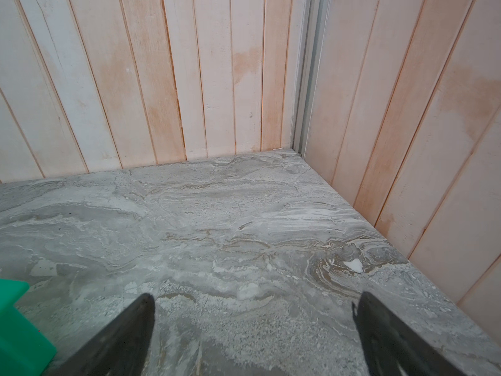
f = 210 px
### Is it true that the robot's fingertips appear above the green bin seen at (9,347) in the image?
Yes.

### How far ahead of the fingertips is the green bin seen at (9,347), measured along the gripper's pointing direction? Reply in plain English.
1.8 centimetres more.

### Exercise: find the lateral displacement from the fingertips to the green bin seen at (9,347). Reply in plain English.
That's 16.2 centimetres left.

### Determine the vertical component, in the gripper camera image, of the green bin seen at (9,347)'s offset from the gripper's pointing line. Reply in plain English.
It's 6.6 centimetres down.

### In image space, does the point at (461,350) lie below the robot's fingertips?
Yes.

